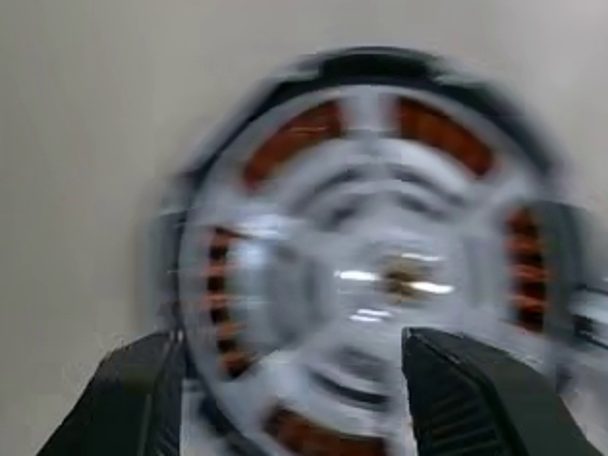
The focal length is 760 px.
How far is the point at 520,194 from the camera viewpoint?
0.160m

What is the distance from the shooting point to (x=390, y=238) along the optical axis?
157mm

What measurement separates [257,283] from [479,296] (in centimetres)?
4.4

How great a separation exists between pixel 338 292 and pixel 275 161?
0.097 feet

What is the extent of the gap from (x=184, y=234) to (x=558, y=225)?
0.075 metres

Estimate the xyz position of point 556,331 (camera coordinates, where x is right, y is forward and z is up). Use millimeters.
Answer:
(49, 156, -21)

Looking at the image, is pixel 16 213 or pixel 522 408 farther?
pixel 16 213

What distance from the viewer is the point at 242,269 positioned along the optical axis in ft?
0.500

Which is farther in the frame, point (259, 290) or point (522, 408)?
point (259, 290)

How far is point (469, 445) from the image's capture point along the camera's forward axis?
0.080m

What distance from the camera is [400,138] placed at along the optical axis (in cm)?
16.0

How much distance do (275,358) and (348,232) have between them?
0.029 metres

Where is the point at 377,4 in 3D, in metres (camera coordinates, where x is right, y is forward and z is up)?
(0.015, 0.170, 0.048)

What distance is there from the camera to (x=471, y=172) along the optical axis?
16.0cm

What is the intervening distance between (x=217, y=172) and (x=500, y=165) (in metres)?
0.057

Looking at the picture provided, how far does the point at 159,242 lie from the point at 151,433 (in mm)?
85

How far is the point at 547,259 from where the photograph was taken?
6.22 inches

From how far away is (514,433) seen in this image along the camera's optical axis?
72 mm

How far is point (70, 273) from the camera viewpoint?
147 millimetres

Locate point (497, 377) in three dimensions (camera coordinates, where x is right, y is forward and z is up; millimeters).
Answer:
(19, 80, -15)

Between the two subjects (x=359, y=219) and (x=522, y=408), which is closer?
(x=522, y=408)
